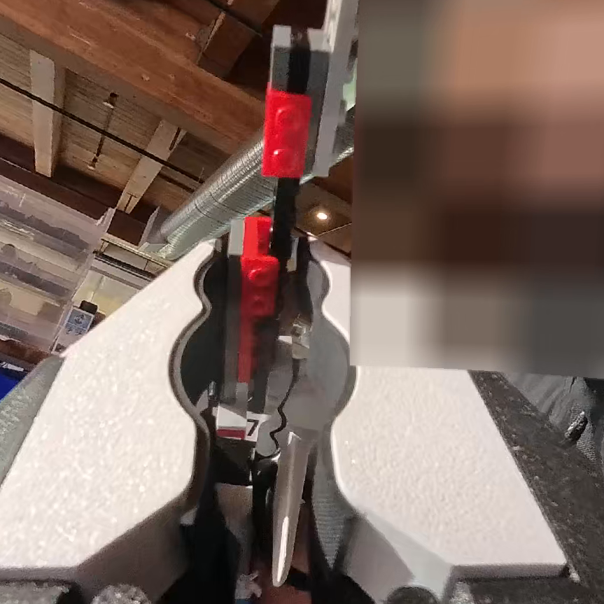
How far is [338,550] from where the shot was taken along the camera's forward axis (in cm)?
7.5

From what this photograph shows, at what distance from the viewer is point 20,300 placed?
1.695 metres

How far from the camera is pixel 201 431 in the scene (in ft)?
0.262

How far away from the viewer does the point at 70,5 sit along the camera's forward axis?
3666 mm

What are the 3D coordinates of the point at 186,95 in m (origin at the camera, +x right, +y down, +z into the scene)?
(-0.847, -1.469, 3.981)

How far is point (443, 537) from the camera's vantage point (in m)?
0.068

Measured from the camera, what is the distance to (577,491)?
0.074 meters

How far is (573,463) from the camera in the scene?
0.256 ft

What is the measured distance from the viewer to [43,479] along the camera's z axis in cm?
7.1

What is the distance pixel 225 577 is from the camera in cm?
20.8
